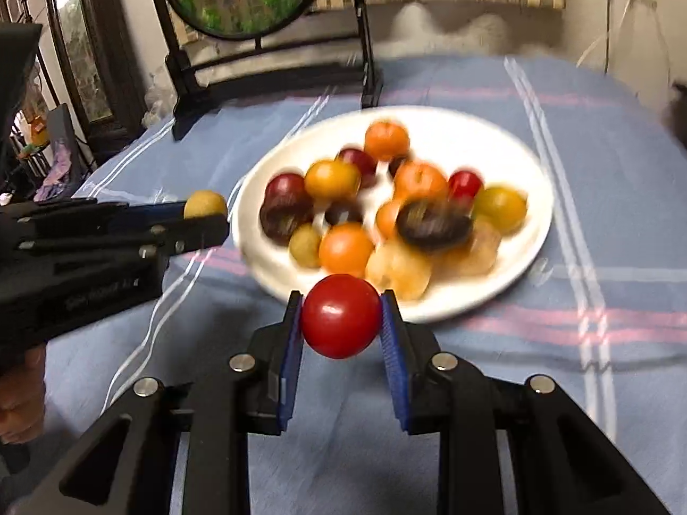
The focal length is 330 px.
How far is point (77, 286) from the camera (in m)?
0.071
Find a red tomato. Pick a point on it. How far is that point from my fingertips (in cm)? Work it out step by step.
Where the fingertips would meet: pixel (346, 307), depth ≈ 12.9 cm
Red tomato: pixel (341, 311), depth ≈ 10.3 cm
Forward = object depth − fingertip depth = 10.3 − 12.9 = -2.6 cm
Right of the fingertips ≈ -0.2 cm
Down from the fingertips ≈ -0.6 cm
Distance = √(forward² + right² + down²) = √((-2.6)² + (-0.2)² + (-0.6)²) = 2.7 cm
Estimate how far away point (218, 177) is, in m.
0.362
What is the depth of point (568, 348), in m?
0.147
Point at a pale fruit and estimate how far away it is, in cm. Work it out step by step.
Position in the image: (396, 268)
Opposite edges: (371, 255), (427, 286)
Apparent size = √((427 − 371)² + (286 − 255)²) = 64 px
Actual size ≈ 3.8 cm
Distance from the camera = focal length × actual size ÷ apparent size = 330 × 3.8 ÷ 64 = 19.6 cm
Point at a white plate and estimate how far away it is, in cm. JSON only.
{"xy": [453, 140], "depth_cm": 30.8}
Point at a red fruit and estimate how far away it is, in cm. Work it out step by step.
Position in the image: (352, 154)
Opposite edges: (345, 147), (375, 181)
Apparent size = √((375 − 345)² + (181 − 147)²) = 45 px
Actual size ≈ 3.9 cm
Distance from the camera = focal length × actual size ÷ apparent size = 330 × 3.9 ÷ 45 = 28.6 cm
